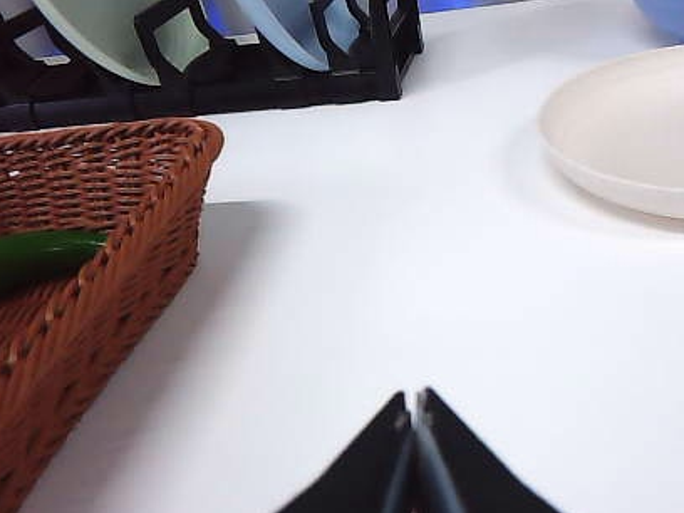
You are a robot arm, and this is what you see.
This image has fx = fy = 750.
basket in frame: Y
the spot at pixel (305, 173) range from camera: 0.490 meters
